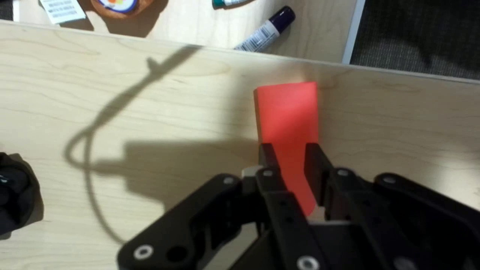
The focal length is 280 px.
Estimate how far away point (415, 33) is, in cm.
92.3
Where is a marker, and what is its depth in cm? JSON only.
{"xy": [267, 33], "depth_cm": 25.6}
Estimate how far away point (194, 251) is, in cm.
8.5
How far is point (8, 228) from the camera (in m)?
0.212
